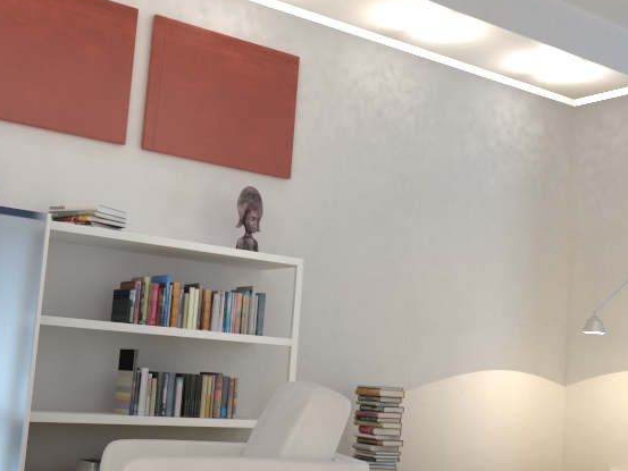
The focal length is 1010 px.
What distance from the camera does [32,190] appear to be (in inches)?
214

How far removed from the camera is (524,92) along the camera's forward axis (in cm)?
768

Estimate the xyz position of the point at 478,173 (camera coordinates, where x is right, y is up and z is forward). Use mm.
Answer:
(1207, 458, 7332)

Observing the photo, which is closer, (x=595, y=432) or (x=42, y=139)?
(x=42, y=139)

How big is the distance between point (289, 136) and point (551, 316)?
2.68 m

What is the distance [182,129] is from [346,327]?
1677 mm

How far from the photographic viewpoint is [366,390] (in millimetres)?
6188

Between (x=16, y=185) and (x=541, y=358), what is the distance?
162 inches

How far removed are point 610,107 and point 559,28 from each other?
109 centimetres

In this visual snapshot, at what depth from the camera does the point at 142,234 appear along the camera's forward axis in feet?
18.9

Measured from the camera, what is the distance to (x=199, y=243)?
5.45 meters

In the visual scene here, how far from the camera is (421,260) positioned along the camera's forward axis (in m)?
6.95

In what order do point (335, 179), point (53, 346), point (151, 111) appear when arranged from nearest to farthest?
1. point (53, 346)
2. point (151, 111)
3. point (335, 179)

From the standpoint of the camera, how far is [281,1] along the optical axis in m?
6.43

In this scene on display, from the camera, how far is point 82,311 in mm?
5529

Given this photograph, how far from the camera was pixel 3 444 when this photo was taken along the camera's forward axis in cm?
456

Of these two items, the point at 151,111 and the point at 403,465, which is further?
the point at 403,465

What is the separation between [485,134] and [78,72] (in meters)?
3.14

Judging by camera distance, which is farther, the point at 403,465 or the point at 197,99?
the point at 403,465

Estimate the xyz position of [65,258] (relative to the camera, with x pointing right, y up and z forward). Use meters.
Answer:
(-1.34, -0.12, 5.50)

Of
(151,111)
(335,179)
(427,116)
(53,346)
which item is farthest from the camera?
(427,116)

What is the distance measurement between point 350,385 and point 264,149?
1623 mm

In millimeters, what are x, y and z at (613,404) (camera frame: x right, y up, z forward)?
(2201, -1243, 7281)
